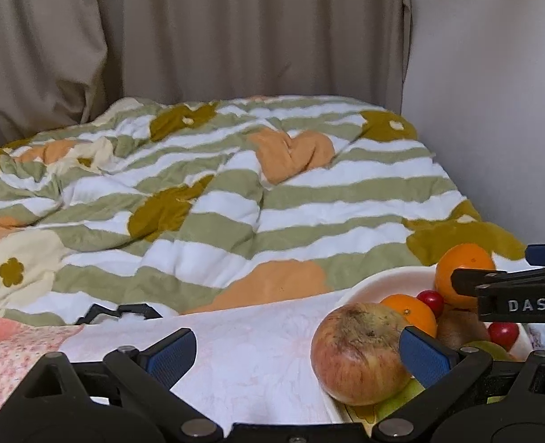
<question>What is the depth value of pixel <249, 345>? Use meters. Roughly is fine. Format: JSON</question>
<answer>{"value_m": 0.28}</answer>
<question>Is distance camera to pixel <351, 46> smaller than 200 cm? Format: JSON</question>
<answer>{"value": true}</answer>
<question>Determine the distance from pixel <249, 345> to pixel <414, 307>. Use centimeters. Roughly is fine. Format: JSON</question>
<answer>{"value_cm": 14}</answer>
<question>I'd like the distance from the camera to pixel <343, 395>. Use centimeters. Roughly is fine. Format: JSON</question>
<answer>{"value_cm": 18}</answer>
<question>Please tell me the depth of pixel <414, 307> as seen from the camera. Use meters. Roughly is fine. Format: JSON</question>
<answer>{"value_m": 0.25}</answer>
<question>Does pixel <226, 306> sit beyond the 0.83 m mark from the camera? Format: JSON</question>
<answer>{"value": false}</answer>
